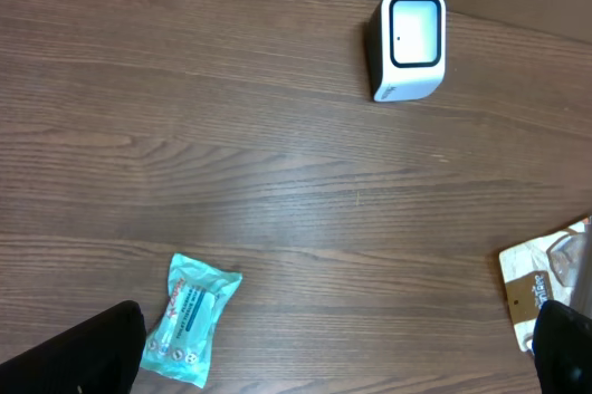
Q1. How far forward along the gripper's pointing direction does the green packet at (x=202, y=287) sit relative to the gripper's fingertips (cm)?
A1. 25.3cm

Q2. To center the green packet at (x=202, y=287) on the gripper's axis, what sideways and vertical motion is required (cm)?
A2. left: 14.7cm, down: 20.5cm

